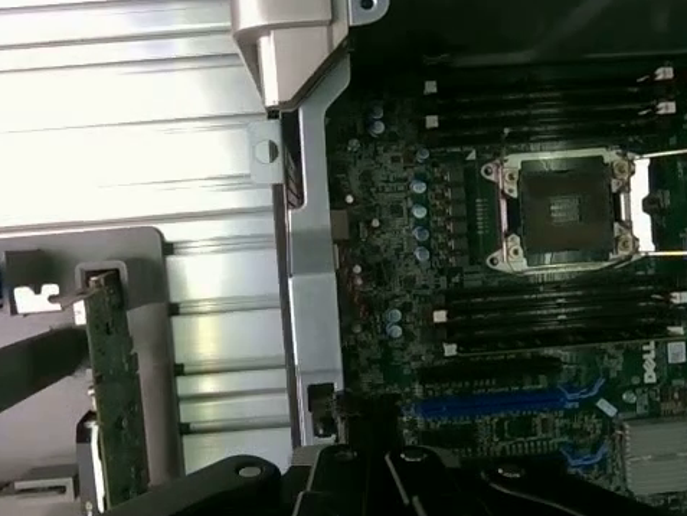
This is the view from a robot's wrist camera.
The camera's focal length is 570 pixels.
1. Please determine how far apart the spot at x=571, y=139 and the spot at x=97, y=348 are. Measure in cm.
30.0 centimetres or so.
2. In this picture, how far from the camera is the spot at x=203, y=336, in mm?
The camera is 372 millimetres from the spot at x=203, y=336.
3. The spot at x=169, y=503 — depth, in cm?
8.9 centimetres, roughly.
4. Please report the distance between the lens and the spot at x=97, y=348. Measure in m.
0.288 metres, roughly.
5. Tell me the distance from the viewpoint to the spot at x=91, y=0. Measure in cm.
The spot at x=91, y=0 sits about 35.7 centimetres away.
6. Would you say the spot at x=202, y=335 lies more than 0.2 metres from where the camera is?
yes
